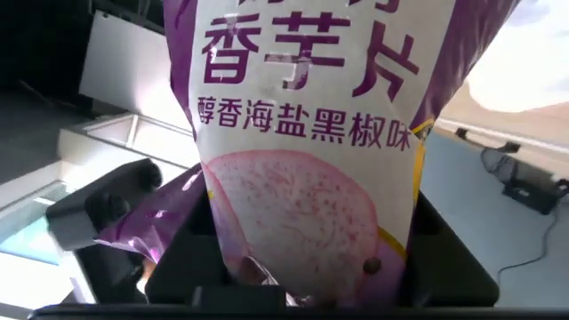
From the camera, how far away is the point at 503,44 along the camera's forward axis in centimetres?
29.8

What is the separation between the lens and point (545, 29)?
0.256 m

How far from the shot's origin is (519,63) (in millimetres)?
305

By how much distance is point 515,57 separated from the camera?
0.987ft
